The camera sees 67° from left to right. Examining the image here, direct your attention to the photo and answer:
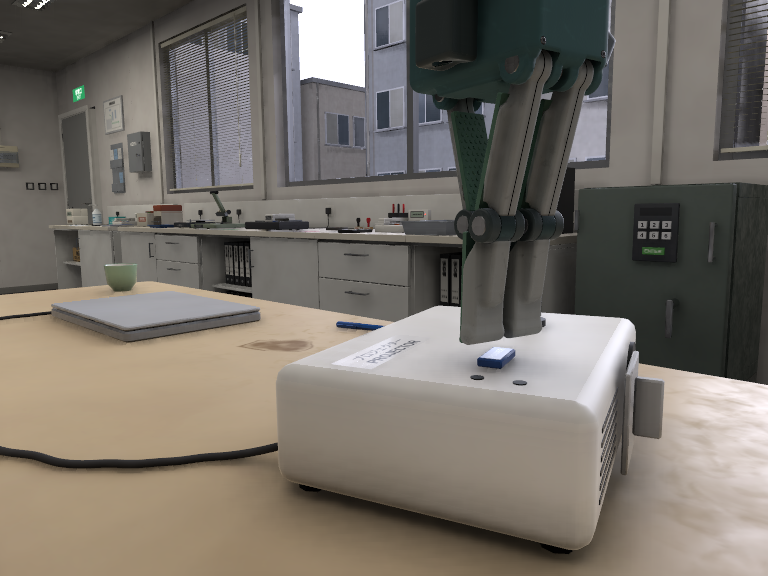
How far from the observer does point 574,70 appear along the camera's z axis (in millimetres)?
317

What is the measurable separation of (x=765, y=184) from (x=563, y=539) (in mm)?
2281

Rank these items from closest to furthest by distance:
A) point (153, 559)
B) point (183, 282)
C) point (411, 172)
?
1. point (153, 559)
2. point (411, 172)
3. point (183, 282)

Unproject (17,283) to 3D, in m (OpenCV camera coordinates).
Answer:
(-4.331, -0.053, 6.890)

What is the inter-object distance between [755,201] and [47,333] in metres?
2.068

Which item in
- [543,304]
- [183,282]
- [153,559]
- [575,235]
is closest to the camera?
[153,559]

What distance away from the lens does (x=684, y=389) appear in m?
0.592

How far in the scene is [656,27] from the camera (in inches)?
91.05

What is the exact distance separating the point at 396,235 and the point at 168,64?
375.4 centimetres

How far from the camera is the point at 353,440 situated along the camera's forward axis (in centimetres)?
35.0

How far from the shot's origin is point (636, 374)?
16.02 inches

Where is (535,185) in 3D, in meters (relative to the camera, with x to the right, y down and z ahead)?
(0.091, -0.061, 0.348)

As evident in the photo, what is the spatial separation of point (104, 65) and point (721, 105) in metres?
5.832

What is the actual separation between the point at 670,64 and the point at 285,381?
2.446m

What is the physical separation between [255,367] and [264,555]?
1.292ft

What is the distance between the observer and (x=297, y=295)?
3123 mm

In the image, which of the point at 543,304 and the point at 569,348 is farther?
the point at 543,304

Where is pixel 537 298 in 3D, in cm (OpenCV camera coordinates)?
(9.7, 0.7, 36.8)

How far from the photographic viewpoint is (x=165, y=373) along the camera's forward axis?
67.1cm

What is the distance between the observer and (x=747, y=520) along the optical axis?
34.3 cm

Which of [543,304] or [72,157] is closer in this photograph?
[543,304]

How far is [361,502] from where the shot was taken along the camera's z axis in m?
0.369
